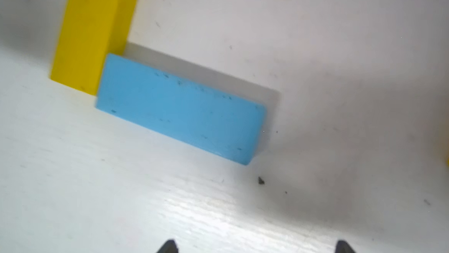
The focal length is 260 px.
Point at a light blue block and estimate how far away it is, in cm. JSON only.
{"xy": [206, 117], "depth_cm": 12.8}
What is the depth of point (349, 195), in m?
0.13
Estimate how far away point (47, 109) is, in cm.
15.4
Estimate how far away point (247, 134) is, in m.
0.13
